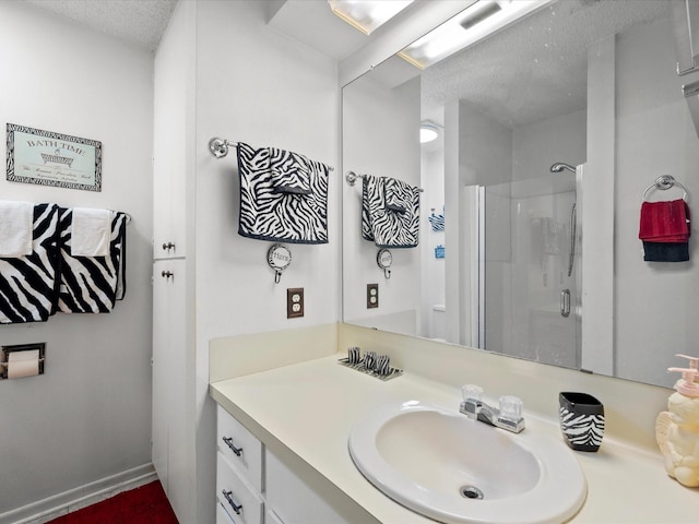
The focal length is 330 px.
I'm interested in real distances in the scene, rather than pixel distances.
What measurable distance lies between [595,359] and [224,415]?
3.62 ft

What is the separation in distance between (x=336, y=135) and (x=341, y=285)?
0.70 m

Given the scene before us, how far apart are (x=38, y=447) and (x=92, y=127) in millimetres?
1510

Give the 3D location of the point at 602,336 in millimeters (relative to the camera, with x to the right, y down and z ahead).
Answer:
(630, 186, 829)

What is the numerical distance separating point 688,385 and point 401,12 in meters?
1.41

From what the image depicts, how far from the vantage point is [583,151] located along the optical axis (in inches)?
33.9

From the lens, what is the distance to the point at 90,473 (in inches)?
64.4

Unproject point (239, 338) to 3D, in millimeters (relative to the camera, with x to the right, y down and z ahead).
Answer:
(-409, 287, 1240)

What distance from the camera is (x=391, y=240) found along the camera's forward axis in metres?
1.40

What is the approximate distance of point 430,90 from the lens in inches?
49.1

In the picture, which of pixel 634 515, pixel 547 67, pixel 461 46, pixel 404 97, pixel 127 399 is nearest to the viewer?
pixel 634 515

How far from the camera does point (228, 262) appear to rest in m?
1.22

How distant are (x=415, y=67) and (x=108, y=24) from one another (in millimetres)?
1485

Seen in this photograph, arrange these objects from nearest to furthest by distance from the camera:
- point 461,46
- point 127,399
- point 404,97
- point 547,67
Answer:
point 547,67 → point 461,46 → point 404,97 → point 127,399

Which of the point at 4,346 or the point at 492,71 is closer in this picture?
the point at 492,71

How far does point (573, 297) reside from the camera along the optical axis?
0.88 meters

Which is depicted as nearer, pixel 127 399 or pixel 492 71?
pixel 492 71

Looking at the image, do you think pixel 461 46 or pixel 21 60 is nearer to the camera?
pixel 461 46

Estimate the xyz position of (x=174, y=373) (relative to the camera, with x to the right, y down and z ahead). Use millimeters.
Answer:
(-723, 462, 1372)

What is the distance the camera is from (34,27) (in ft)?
4.84

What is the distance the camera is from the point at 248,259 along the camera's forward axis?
1262 millimetres

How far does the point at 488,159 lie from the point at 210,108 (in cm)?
97

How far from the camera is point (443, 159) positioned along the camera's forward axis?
1.20 m
